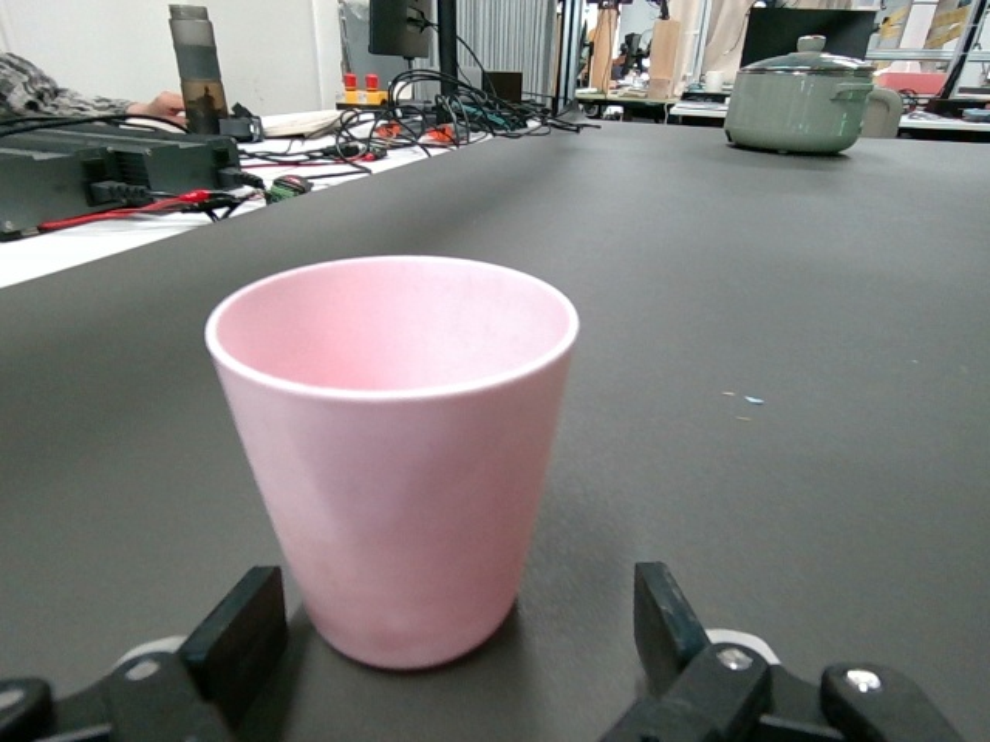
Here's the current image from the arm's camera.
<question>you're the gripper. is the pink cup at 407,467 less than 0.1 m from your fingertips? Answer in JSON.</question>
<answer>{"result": true}</answer>
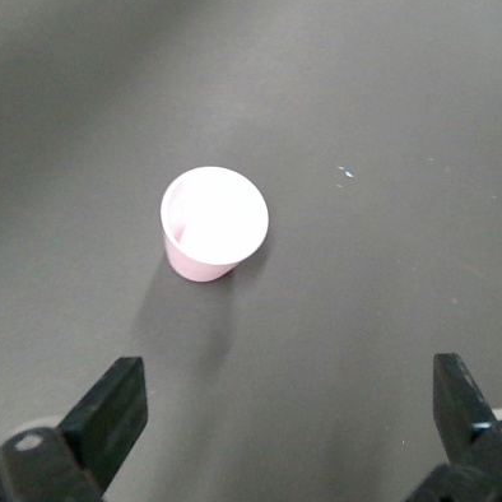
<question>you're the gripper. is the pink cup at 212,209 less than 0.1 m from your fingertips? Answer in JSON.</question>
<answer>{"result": false}</answer>
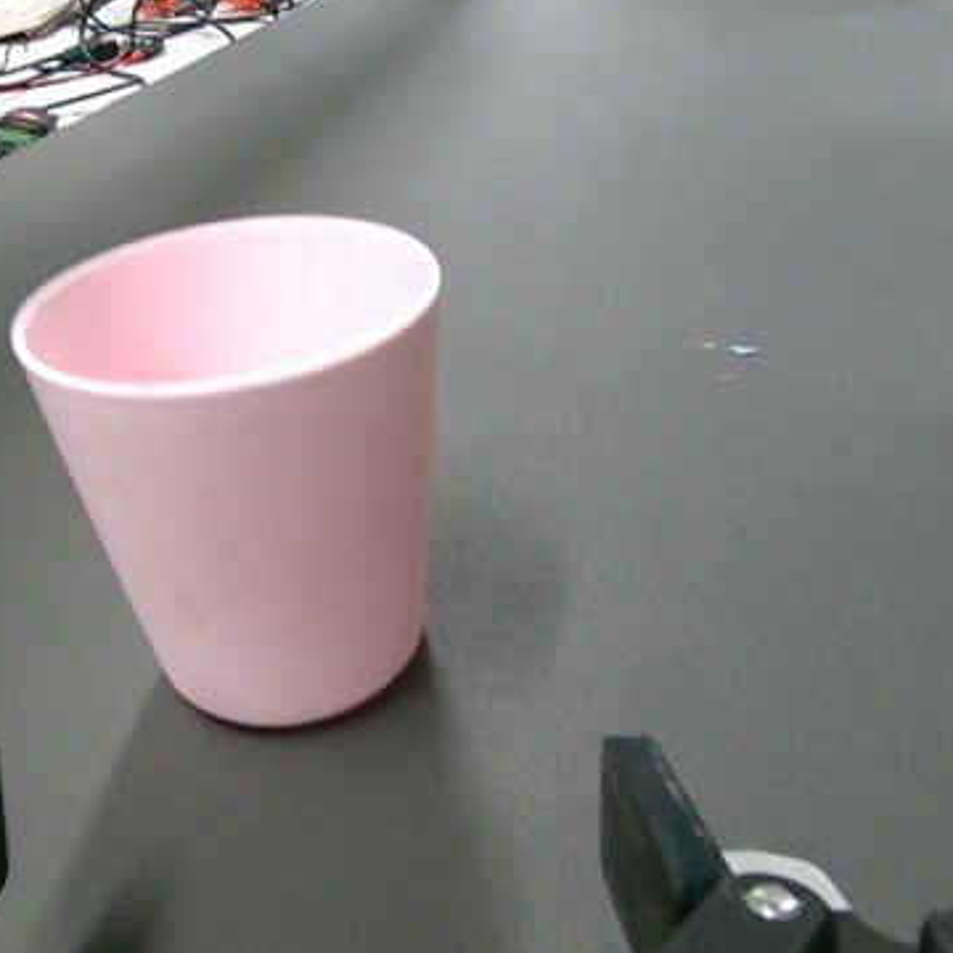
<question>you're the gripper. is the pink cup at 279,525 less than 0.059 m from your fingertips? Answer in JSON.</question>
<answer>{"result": true}</answer>
